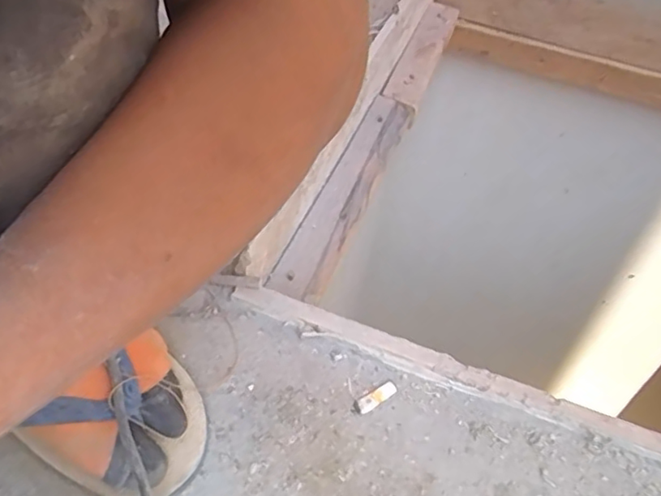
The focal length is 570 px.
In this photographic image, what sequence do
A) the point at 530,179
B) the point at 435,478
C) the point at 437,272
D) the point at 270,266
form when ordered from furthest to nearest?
the point at 437,272, the point at 530,179, the point at 270,266, the point at 435,478

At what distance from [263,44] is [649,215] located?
1278mm

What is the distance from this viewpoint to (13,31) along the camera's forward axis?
0.119 metres

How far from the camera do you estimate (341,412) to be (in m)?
0.457

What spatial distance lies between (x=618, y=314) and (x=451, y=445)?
1180 mm

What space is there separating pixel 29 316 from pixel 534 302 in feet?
5.019

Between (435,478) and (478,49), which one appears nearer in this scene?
(435,478)

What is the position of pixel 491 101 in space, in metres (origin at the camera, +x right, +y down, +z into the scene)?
(0.332, -0.301, 1.179)

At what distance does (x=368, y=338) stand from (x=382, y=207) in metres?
1.113

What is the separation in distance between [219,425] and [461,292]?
4.269ft

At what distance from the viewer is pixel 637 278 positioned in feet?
4.497

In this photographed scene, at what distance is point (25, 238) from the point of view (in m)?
0.183

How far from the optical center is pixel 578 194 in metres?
1.307

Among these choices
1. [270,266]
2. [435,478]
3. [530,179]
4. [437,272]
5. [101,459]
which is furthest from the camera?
[437,272]

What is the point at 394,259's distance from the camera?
167.6cm

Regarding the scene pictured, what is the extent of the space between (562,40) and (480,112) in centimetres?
23.4

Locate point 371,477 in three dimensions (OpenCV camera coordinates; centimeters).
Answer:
(3.0, 17.1, 43.0)

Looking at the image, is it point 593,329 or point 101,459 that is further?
point 593,329

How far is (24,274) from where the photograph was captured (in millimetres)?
180

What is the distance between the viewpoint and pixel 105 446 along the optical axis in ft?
1.256

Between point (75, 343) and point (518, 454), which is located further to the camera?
point (518, 454)

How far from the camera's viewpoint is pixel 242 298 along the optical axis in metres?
0.502

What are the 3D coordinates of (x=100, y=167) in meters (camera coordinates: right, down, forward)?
(-0.074, -0.026, 0.182)
